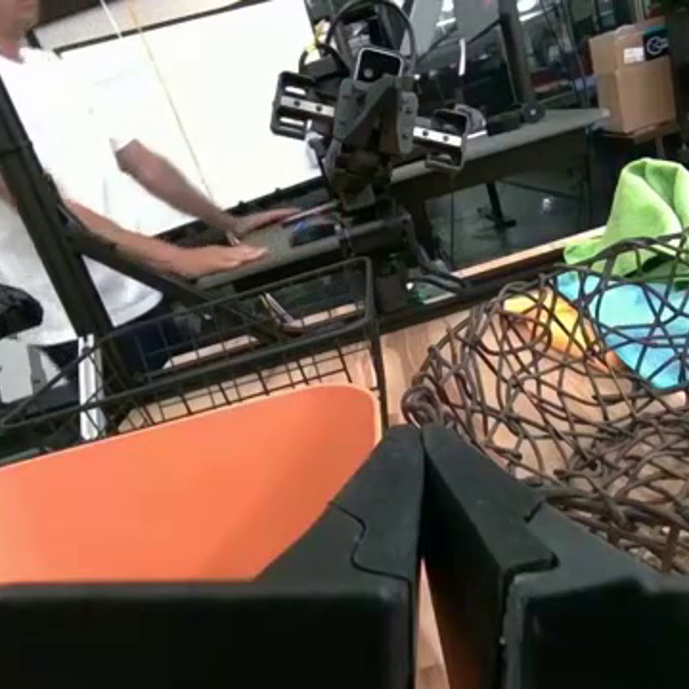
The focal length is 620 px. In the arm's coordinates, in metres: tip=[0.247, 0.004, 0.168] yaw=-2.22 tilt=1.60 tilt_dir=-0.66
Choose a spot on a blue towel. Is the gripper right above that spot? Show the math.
Blue towel: at (674, 332)
Where the gripper would land: below the image
Offset right in the image ~ 0.190 m
Offset up in the image ~ 0.359 m
Image right, in the arm's axes = (cos(yaw), sin(yaw)) = (cos(-2.22), sin(-2.22)) = (-0.605, -0.797)
Image up, in the arm's axes = (-sin(yaw), cos(yaw)) = (0.797, -0.605)
Move = offset right * image right + offset up * image up = 0.190 * (-0.605, -0.797) + 0.359 * (0.797, -0.605) = (0.171, -0.369) m
Goal = tip + move = (0.247, 0.004) + (0.171, -0.369) = (0.418, -0.365) m
Distance to move = sqrt(0.171**2 + (-0.369)**2) = 0.407 m
Lined up (within 0.02 m)? 0.407 >= 0.02, so no
